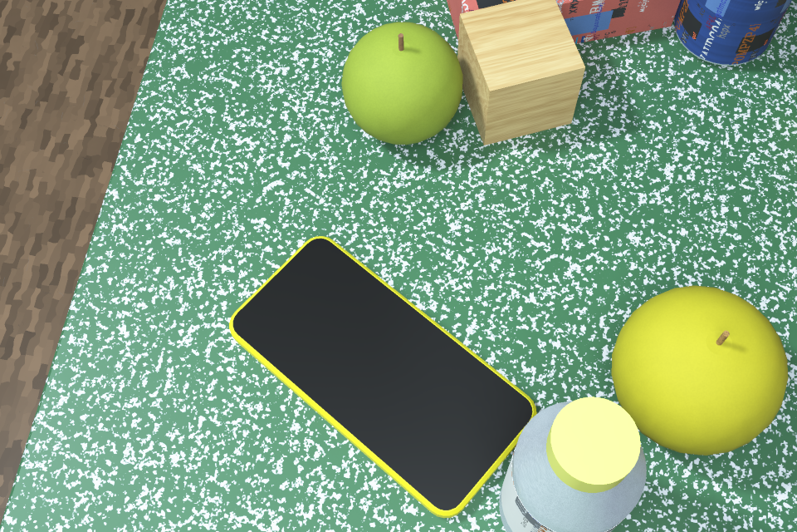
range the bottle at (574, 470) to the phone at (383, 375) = 0.142 meters
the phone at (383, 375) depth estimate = 0.443 meters
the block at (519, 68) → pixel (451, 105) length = 0.038 meters
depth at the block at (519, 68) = 0.465 meters
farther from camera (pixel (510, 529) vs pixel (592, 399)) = Pixel (510, 529)
